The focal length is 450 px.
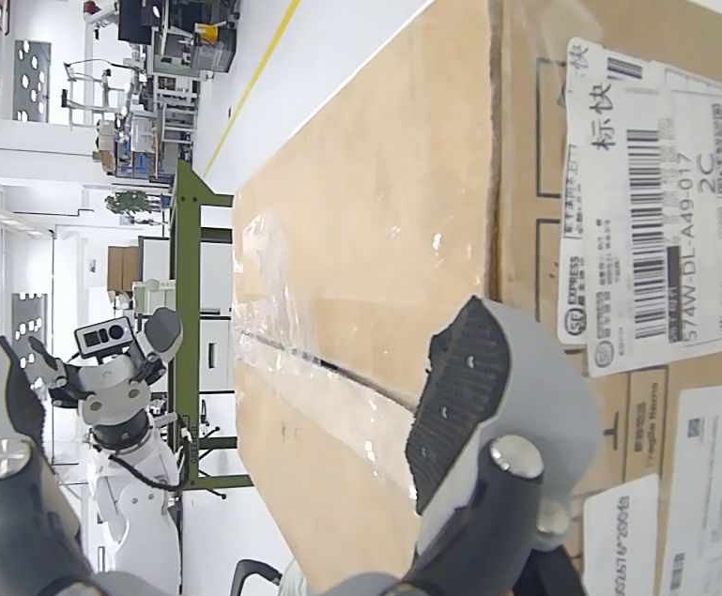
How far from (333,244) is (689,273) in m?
0.116

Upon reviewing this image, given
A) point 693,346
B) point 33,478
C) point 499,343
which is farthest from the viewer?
point 693,346

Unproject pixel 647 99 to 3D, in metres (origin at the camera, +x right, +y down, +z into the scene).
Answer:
(0.073, -0.051, 0.127)

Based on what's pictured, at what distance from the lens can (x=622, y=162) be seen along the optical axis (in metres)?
0.124

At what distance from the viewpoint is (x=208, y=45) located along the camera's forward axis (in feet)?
11.039

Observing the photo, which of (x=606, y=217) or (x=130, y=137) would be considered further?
(x=130, y=137)

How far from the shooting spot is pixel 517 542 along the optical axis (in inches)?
2.66

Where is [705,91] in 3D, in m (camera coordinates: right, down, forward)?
(0.095, -0.057, 0.136)

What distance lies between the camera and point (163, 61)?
3454 mm

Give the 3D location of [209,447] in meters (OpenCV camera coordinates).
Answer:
(-0.418, 0.412, 1.167)

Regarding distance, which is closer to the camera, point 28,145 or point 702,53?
point 702,53

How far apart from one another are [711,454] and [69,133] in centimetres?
586.2

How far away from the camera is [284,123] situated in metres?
2.438

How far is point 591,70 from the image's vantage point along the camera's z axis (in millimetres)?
119

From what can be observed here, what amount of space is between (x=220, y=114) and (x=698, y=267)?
4203mm

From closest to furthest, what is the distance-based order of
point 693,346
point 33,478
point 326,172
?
1. point 33,478
2. point 693,346
3. point 326,172

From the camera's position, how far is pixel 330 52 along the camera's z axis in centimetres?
198.0

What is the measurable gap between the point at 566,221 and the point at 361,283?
73mm

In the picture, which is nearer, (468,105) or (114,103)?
(468,105)

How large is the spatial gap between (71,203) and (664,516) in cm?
659.7

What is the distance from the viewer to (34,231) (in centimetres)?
519.3

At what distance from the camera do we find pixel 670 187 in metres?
0.132
